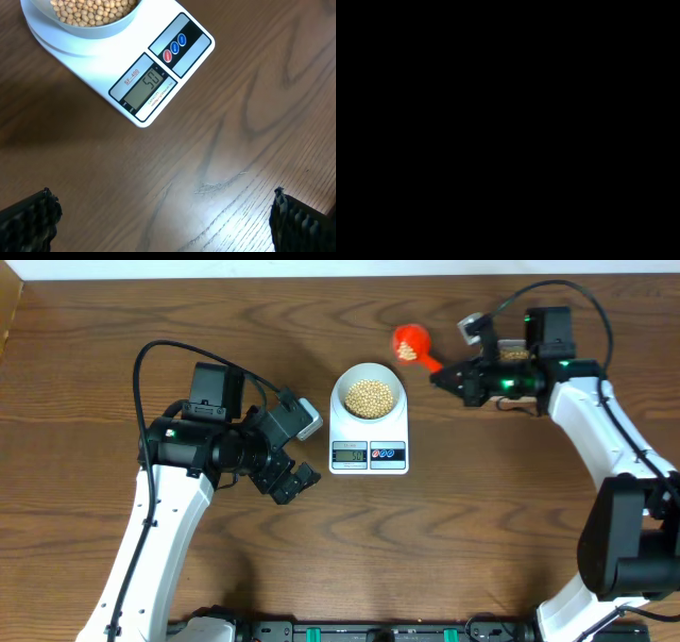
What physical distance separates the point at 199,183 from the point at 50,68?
23.2 cm

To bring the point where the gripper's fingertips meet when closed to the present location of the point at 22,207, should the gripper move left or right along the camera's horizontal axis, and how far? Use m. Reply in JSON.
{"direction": "left", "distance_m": 0.048}

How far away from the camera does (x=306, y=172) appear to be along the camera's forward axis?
12.22 inches

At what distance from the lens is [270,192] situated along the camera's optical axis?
0.30 meters

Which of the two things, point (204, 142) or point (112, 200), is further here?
point (204, 142)

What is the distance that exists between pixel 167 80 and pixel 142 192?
0.14 m

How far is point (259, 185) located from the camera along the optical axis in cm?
29.9

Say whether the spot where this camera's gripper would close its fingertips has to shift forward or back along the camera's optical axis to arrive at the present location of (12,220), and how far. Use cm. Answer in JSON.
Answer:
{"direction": "back", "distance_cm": 2.5}

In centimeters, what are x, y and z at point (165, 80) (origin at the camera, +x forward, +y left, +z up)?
(28.0, 0.3, 5.5)

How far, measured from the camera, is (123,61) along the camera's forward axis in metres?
0.27

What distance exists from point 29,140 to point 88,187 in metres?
0.09

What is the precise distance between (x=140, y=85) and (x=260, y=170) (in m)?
0.19

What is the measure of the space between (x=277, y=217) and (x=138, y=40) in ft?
0.79

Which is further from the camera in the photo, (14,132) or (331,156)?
(331,156)

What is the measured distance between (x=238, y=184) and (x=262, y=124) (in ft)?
0.29

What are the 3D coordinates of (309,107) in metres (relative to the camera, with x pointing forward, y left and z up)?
(0.322, -0.202, 0.025)

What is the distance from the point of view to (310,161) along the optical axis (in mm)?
313

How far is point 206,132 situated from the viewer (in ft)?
0.97

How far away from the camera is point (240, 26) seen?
0.32 m

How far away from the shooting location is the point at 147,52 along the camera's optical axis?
10.84 inches

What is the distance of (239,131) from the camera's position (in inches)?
11.94

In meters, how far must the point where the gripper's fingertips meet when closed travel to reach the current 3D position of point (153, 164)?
0.19

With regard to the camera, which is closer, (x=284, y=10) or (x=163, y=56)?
(x=163, y=56)

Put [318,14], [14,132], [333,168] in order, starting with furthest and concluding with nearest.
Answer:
1. [318,14]
2. [333,168]
3. [14,132]

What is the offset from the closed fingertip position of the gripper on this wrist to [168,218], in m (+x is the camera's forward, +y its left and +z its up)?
(0.182, -0.002, -0.080)

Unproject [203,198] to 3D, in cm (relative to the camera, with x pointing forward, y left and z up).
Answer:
(28.6, -4.5, -9.1)

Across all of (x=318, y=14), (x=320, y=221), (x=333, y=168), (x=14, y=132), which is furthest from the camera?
(x=318, y=14)
